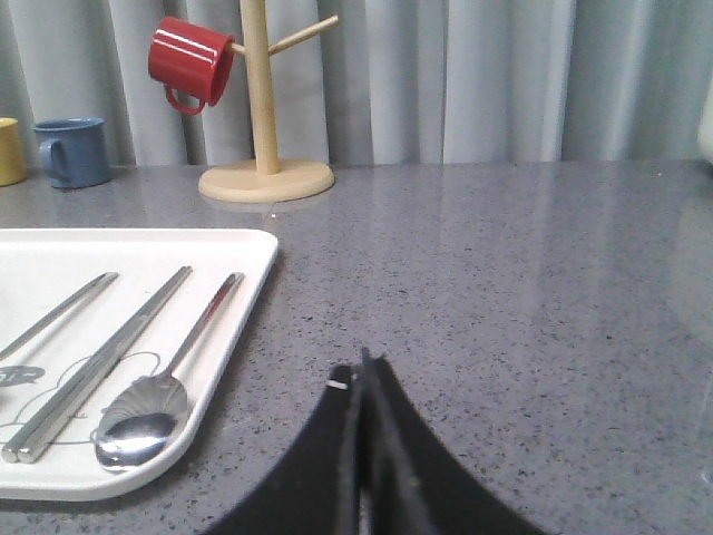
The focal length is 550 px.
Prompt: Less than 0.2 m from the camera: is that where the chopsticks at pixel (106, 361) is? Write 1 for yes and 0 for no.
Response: 0

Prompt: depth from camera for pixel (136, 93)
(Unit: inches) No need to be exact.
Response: Close to 27 in.

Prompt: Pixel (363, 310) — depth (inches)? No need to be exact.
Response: That's 14 in.

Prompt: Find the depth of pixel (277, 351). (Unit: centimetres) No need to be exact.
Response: Pixel (277, 351) sits about 30 cm away.

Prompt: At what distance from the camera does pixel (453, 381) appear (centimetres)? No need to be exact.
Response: 27 cm, roughly.

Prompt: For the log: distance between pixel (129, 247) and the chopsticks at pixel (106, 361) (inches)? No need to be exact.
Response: 7 in or so.

